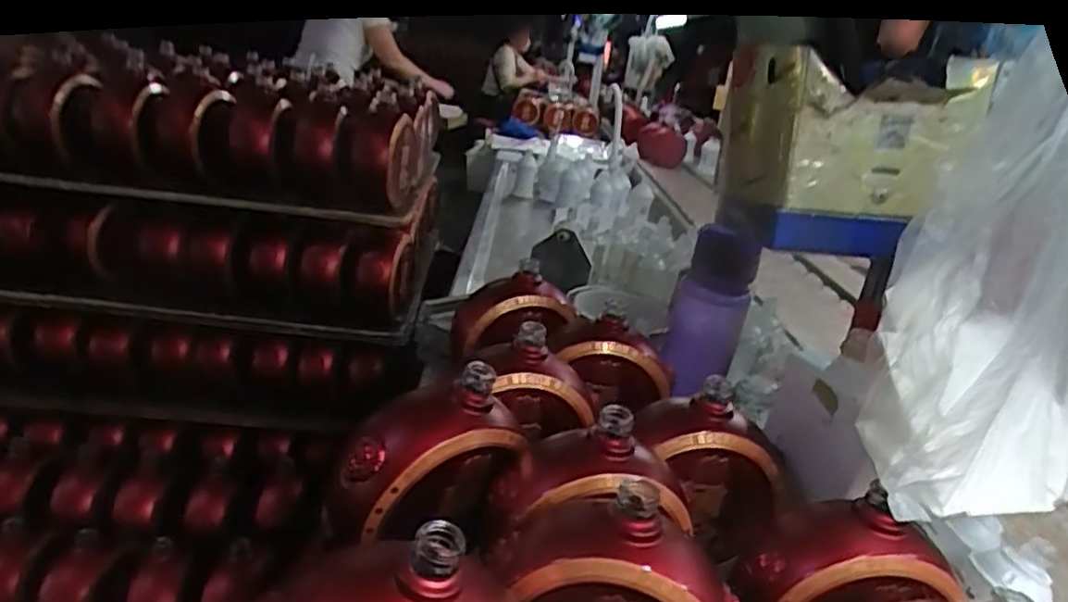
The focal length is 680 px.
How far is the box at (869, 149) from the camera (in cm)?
50.5
